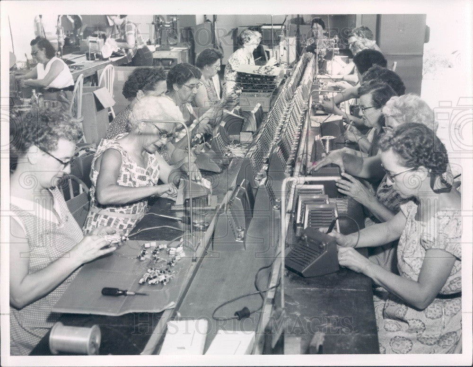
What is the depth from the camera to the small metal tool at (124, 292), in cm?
197.7
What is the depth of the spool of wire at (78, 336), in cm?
169.6
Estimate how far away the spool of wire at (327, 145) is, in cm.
359.8
